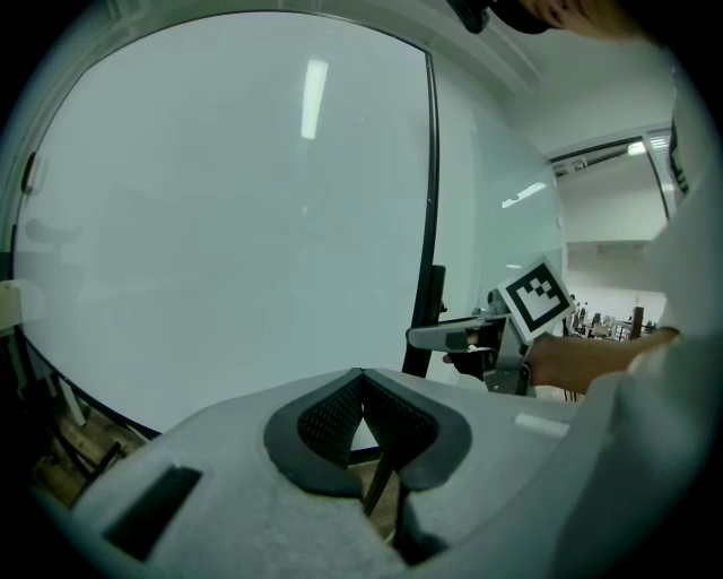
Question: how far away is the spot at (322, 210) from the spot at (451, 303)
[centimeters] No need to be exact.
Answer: ~86cm

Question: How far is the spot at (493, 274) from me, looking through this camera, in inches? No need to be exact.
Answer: ~31in

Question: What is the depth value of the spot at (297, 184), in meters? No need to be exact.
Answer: ~0.17m

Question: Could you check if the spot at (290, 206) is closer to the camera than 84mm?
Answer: no

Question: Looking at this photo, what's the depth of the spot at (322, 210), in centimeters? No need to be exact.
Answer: ~18cm

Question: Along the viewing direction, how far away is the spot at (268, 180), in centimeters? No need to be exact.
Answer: ~16cm

